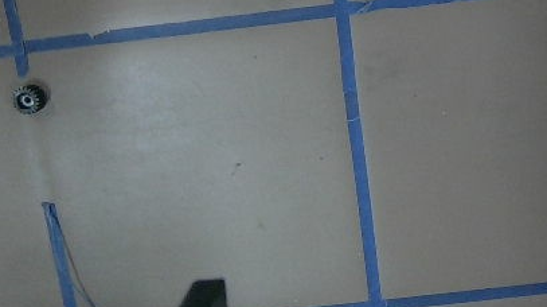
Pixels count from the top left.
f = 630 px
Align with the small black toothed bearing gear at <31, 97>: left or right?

Left.

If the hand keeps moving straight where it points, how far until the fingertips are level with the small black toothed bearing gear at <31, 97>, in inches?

12.3in.

